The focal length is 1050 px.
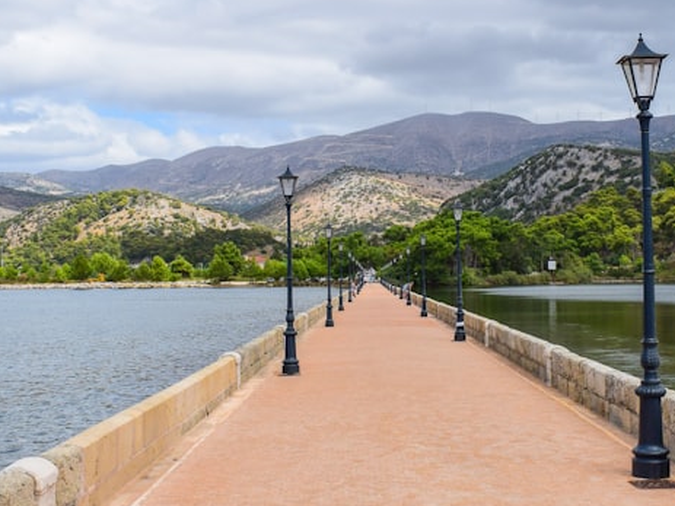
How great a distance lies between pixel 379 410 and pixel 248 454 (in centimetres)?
403

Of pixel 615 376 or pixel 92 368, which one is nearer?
pixel 615 376

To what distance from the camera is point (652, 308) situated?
1059 centimetres

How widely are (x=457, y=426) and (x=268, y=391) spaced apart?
5154 mm

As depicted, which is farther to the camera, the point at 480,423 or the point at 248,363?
the point at 248,363

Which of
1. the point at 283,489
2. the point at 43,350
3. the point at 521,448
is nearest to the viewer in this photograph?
the point at 283,489

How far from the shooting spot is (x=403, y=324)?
132ft

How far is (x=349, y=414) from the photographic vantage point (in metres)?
14.7

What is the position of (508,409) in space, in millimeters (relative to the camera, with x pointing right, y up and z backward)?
(2445, -2235, -15063)

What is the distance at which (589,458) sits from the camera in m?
10.9

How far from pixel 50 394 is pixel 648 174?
25.4 metres

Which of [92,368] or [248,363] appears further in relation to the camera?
[92,368]

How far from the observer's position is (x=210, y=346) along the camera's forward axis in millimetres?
53197

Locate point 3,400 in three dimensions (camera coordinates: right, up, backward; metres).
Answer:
(-9.77, -4.32, -31.41)

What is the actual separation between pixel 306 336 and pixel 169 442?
21899 millimetres

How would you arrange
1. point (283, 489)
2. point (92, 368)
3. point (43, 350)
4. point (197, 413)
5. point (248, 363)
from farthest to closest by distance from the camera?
point (43, 350), point (92, 368), point (248, 363), point (197, 413), point (283, 489)

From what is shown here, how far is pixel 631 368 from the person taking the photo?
3355cm

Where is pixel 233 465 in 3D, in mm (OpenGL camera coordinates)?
(-1039, -2150, -10751)

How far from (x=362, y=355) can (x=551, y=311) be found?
5450cm

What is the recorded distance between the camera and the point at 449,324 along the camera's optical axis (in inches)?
1521

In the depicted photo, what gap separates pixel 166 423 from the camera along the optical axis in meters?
11.7

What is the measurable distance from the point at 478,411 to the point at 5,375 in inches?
1143

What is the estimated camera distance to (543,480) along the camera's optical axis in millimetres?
9776
